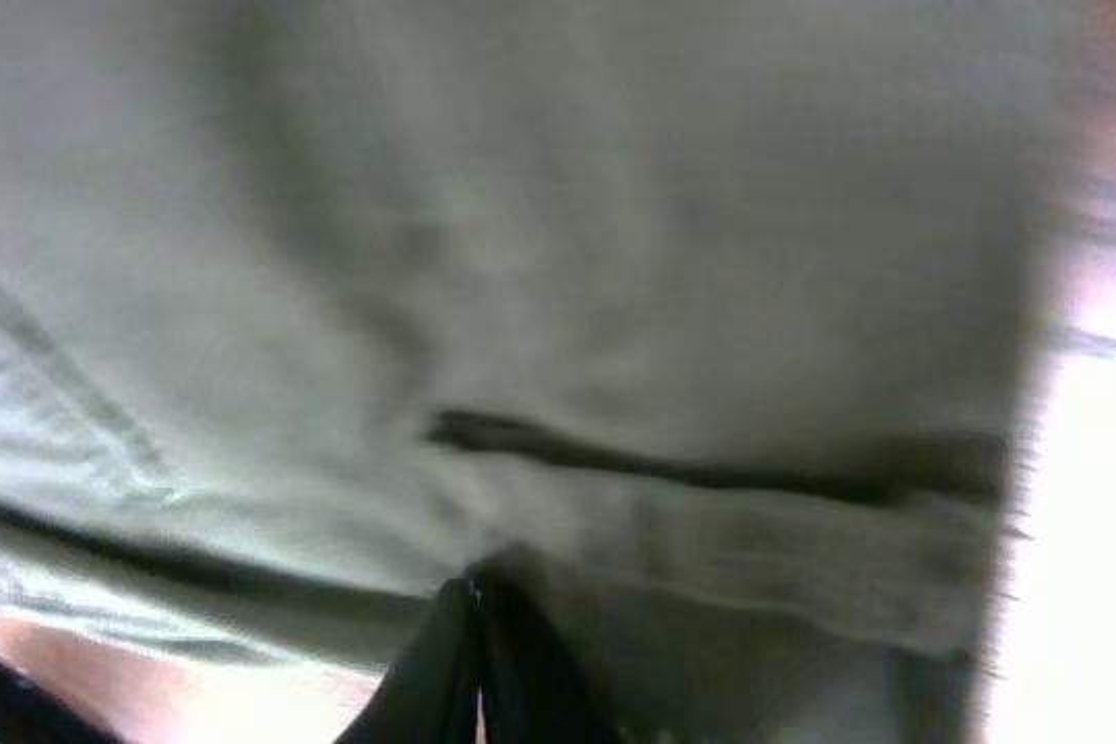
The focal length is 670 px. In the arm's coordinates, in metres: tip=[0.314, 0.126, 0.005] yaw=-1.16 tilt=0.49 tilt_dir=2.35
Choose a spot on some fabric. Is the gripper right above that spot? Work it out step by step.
Fabric: pixel (234, 228)
Spot straight below the gripper: (521, 542)
Error right in the picture: about -0.051 m
Error up in the picture: about 0.042 m
Picture right, in the arm's axes = (cos(yaw), sin(yaw)) = (cos(-1.16), sin(-1.16)) = (0.399, -0.917)
Picture up, in the arm's axes = (-sin(yaw), cos(yaw)) = (0.917, 0.399)
Move = error right * picture right + error up * picture up = -0.051 * (0.399, -0.917) + 0.042 * (0.917, 0.399) = (0.018, 0.064) m
Goal = tip + move = (0.314, 0.126) + (0.018, 0.064) = (0.332, 0.190) m
Distance to move = sqrt(0.018^2 + 0.064^2) = 0.066 m
Lined up (within 0.02 m)? 0.066 >= 0.02, so no
